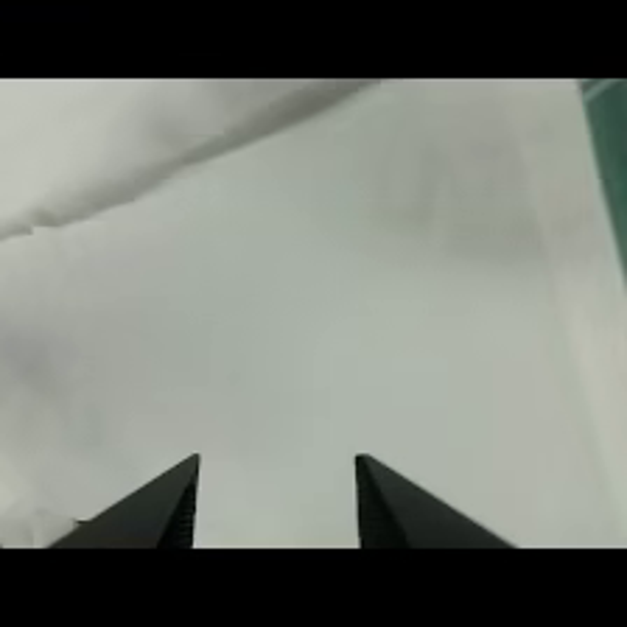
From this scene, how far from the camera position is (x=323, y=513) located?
1.024 feet

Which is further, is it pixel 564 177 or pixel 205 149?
pixel 205 149

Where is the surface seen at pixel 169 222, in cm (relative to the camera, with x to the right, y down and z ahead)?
(-4.9, -6.0, 30.5)

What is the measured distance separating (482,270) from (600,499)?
8.7 centimetres

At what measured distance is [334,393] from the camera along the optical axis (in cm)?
27.9

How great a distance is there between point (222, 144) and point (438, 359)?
124 millimetres

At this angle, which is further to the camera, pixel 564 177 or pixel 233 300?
pixel 233 300

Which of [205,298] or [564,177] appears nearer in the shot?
[564,177]

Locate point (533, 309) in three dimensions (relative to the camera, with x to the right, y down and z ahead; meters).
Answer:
(0.084, -0.013, 0.206)

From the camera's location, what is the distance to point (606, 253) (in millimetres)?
185

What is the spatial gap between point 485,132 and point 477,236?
1.27 inches

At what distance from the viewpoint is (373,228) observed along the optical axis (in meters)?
0.23

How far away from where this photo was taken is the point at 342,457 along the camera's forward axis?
290 mm

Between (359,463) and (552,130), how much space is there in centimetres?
11.0

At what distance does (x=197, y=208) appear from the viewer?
29.0 cm

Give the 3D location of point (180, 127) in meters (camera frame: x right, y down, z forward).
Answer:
(-0.039, -0.095, 0.276)

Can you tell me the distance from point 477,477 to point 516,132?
5.00 inches

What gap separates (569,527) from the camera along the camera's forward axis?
0.23 metres

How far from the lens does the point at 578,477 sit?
0.22m

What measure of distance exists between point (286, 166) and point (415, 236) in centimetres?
6.0

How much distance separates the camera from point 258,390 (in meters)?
0.31
